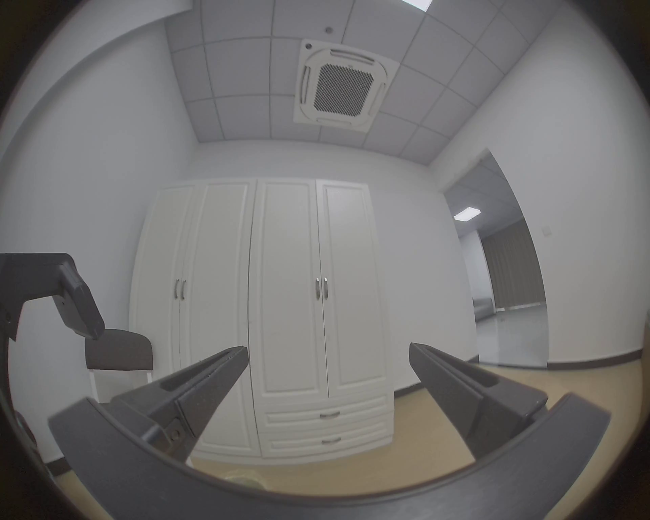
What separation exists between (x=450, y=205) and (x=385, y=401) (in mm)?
4351

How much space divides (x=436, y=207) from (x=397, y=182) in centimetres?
66.6

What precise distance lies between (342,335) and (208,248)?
0.90m

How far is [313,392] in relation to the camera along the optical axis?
31.27 inches

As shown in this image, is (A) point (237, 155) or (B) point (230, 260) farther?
(A) point (237, 155)

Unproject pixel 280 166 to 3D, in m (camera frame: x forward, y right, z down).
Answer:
(1.805, -0.502, -1.057)

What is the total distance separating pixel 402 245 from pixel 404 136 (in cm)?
153.4

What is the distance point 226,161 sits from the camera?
5.560 feet

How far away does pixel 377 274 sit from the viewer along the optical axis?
1.06 metres

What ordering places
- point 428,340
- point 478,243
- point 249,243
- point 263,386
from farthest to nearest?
point 478,243 > point 428,340 > point 249,243 > point 263,386

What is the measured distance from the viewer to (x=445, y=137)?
6.119 ft

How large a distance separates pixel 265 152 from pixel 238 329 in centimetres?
195.0

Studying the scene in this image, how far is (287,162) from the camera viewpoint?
184.3cm

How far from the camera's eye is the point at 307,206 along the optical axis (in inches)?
42.81

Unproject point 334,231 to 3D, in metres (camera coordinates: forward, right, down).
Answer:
(1.075, 0.060, -0.178)

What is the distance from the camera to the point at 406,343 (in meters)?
1.51

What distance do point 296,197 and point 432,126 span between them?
2179 millimetres

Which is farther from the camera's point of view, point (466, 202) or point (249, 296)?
point (466, 202)

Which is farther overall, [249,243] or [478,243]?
[478,243]

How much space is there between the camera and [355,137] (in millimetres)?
1997

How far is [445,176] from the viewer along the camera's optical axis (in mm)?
2143

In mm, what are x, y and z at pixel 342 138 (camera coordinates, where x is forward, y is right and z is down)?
(2008, 236, -1585)

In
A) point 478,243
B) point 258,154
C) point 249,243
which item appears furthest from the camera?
point 478,243
